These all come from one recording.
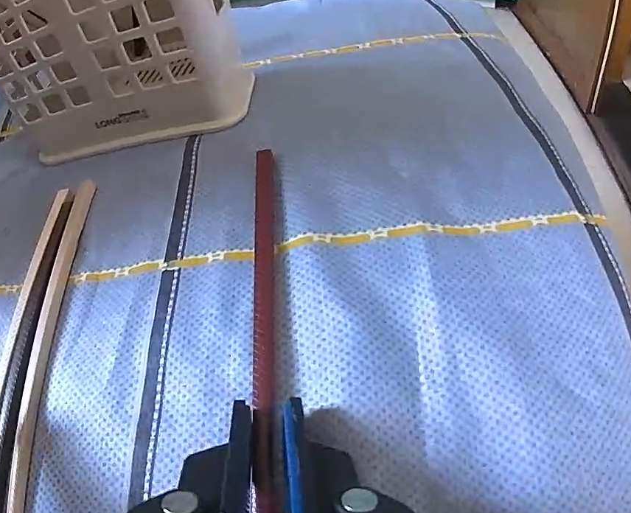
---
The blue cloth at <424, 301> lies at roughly 14.2 cm from the camera.
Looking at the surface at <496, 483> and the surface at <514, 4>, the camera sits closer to the surface at <496, 483>.
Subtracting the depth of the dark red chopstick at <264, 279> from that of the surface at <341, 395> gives -3.0 cm.
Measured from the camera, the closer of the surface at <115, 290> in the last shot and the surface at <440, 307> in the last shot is the surface at <440, 307> in the last shot.
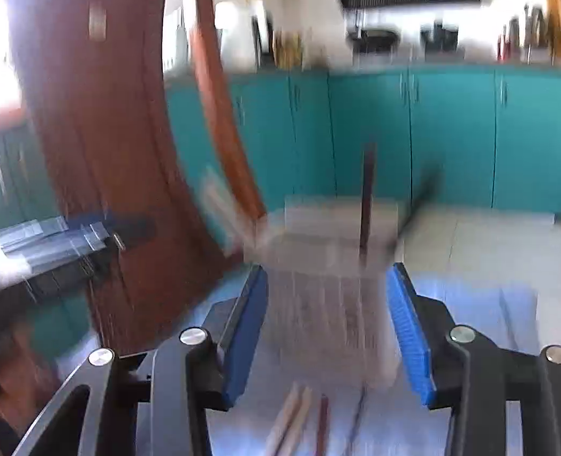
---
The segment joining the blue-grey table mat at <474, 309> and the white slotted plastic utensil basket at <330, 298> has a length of 21.7 cm.
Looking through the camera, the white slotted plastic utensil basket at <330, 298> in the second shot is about 28.5 cm away.
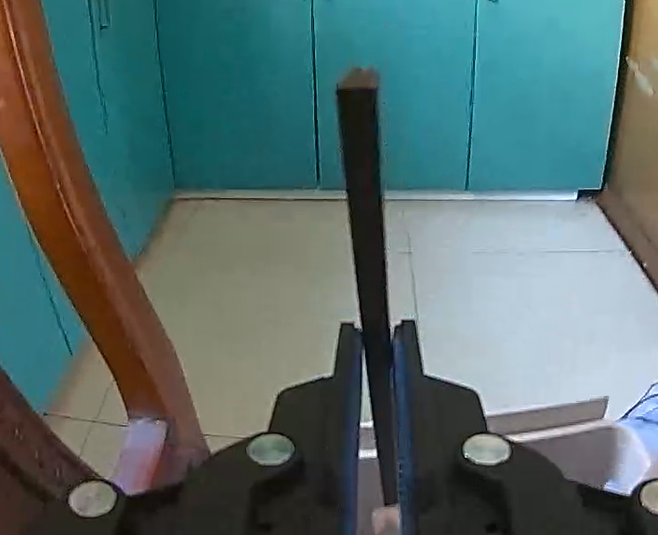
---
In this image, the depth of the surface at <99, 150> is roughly 111.8 cm.
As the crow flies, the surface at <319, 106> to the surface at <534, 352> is 84.2 cm.
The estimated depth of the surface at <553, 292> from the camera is 126.4 cm.
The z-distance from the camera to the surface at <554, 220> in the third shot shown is 153.0 cm.
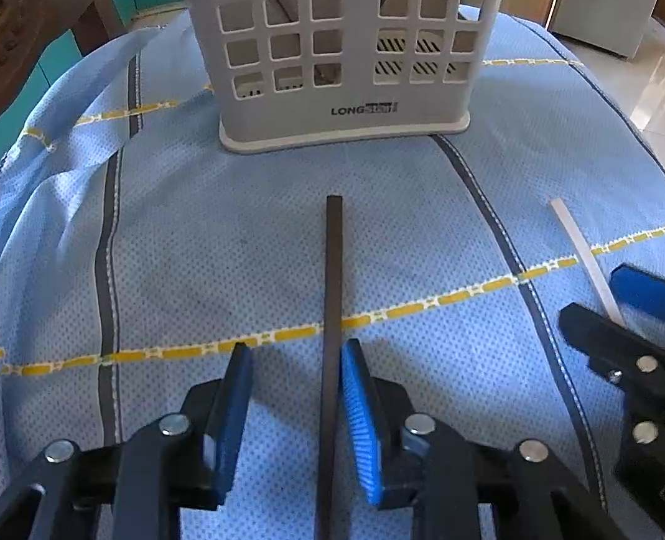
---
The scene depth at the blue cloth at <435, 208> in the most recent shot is 16.1 cm.
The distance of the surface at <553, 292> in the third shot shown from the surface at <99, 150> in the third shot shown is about 106.1 cm.
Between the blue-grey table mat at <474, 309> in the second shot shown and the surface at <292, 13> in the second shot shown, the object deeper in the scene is the surface at <292, 13> in the second shot shown.
